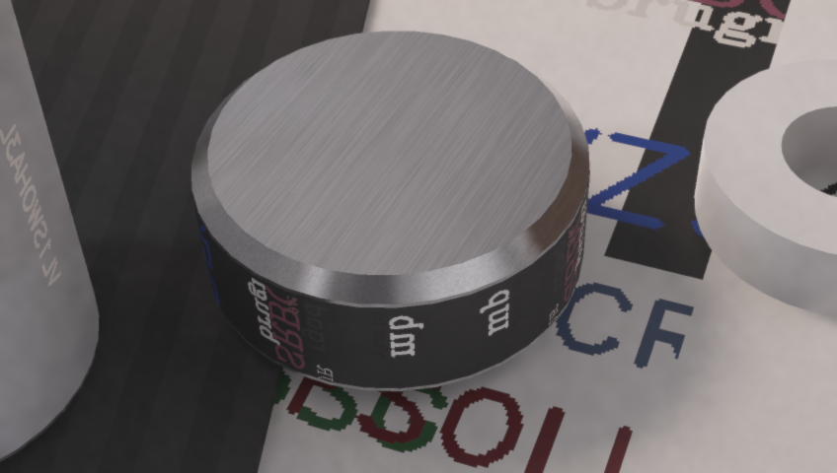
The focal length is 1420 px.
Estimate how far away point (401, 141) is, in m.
0.30
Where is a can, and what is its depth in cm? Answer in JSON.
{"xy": [392, 209], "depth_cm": 28.6}
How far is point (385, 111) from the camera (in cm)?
30.7
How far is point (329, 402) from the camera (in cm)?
29.9
